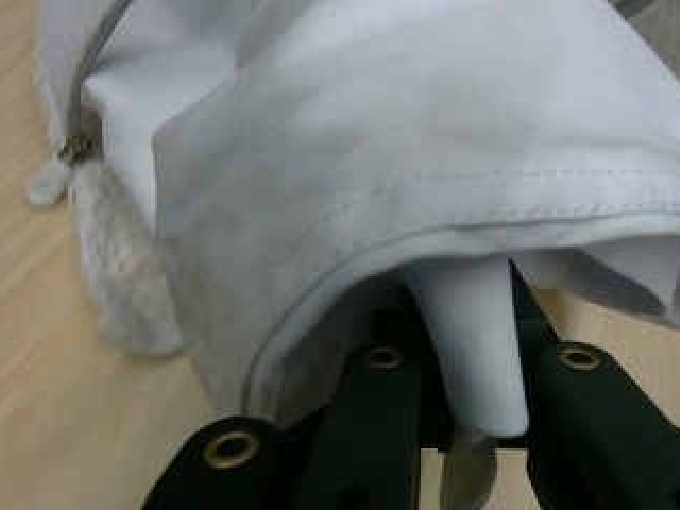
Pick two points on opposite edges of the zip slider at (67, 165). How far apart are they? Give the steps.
Physical size ≈ 3.0 cm
Endpoints: (31, 203), (90, 142)
Size in pixels = sqrt((90 - 31)^2 + (203 - 142)^2) = 85 px
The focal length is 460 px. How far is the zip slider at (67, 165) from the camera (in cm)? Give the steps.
Depth = focal length * physical size / size in pixels = 460 * 3.0 / 85 = 16.2 cm
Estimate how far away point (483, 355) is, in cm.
6.9
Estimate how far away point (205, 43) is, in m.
0.20
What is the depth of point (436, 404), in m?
0.08
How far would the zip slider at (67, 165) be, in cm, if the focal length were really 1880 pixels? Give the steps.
Depth = focal length * physical size / size in pixels = 1880 * 3.0 / 85 = 66.4 cm
